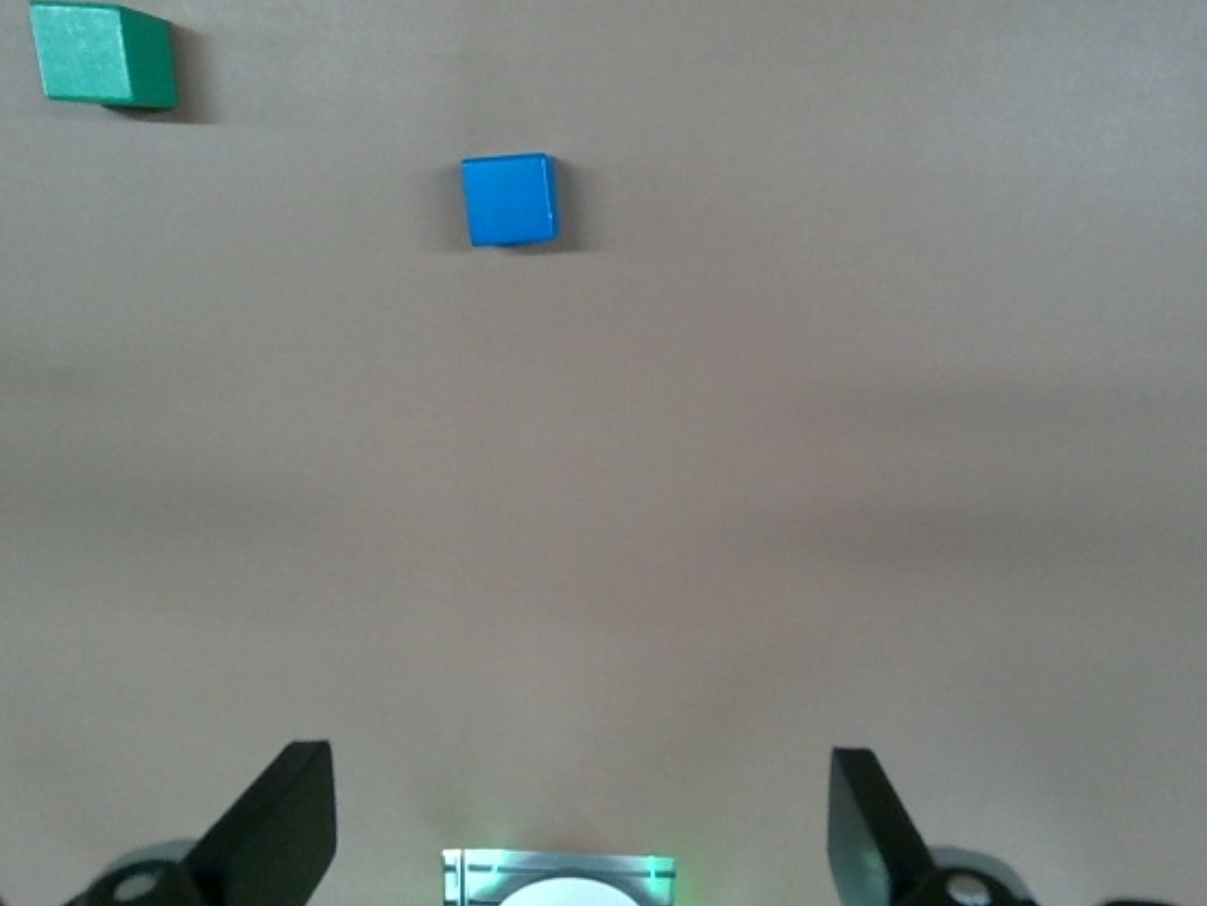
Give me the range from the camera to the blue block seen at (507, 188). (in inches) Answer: 19.4 inches.
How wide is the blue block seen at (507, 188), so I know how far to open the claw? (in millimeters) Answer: 53 millimeters.
